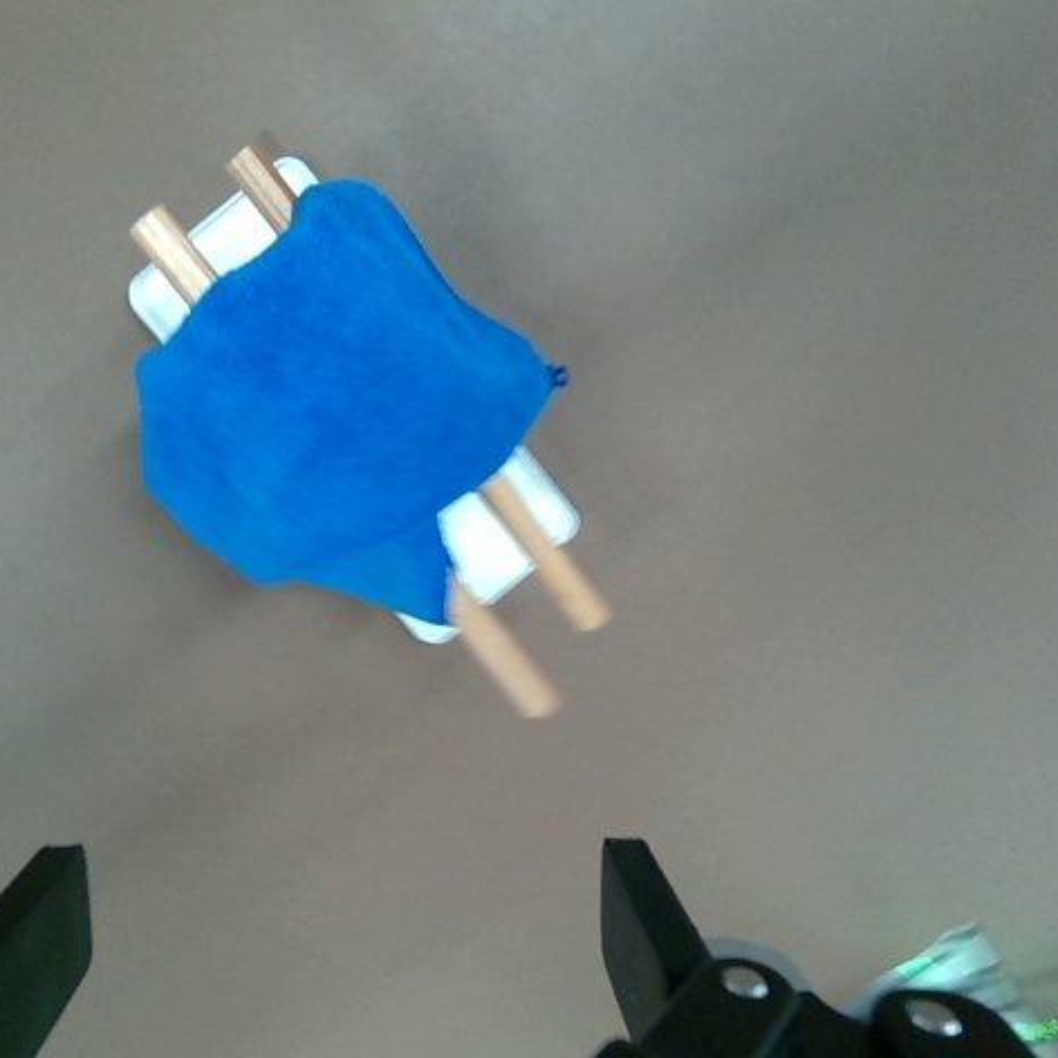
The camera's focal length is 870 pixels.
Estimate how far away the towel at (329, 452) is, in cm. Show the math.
Physical size: about 12.2 cm
Edge pixels: (225, 558), (472, 308)
Size in the image = sqrt((472 - 225)^2 + (558 - 308)^2) = 351 px
Distance from the camera = focal length * physical size / size in the image = 870 * 12.2 / 351 = 30.2 cm
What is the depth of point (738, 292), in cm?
46.0
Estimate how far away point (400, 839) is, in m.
0.501
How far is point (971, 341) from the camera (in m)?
0.487
